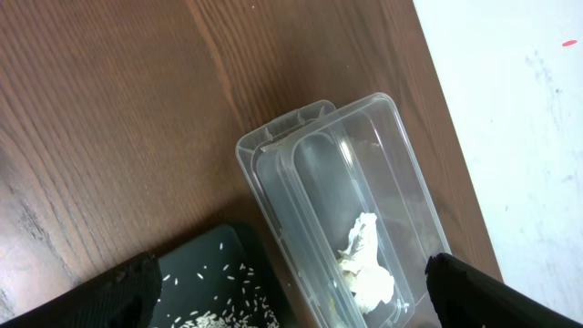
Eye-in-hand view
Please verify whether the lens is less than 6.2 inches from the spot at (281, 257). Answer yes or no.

no

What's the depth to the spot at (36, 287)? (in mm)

235 millimeters

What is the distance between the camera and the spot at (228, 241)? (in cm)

30.6 centimeters

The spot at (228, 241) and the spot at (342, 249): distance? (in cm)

14.2 centimeters

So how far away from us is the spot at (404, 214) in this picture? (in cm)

35.1 centimeters

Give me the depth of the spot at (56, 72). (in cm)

24.8 centimeters

